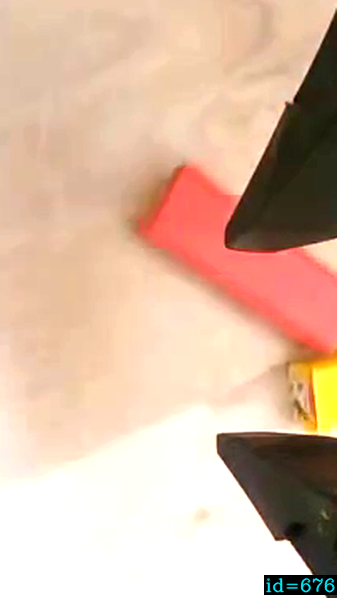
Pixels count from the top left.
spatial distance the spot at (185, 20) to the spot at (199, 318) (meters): 0.093
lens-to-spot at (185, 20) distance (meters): 0.182
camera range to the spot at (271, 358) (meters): 0.191
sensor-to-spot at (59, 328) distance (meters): 0.165
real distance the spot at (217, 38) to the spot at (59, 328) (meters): 0.106
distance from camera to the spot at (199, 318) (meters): 0.182
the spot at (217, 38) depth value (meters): 0.186
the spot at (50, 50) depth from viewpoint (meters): 0.167
